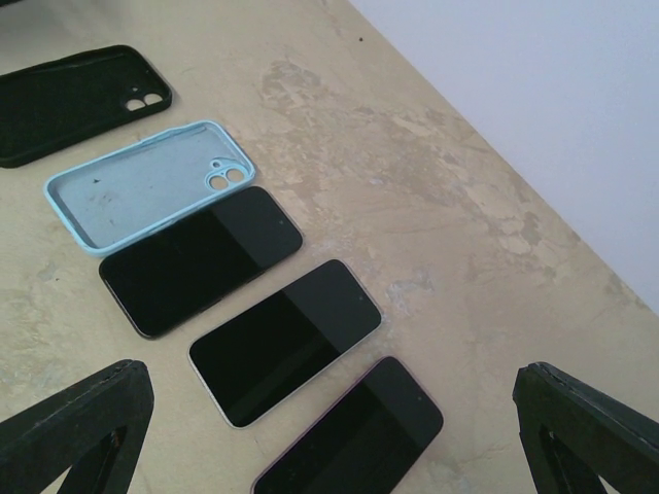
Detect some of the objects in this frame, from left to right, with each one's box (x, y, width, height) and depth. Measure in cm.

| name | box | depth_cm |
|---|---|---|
| black phone case | [0, 45, 172, 123] | 32.5 |
| light blue phone case | [44, 120, 211, 137] | 31.0 |
| black smartphone | [99, 186, 204, 152] | 29.7 |
| black smartphone | [189, 260, 192, 167] | 29.4 |
| black smartphone | [252, 357, 192, 137] | 29.1 |

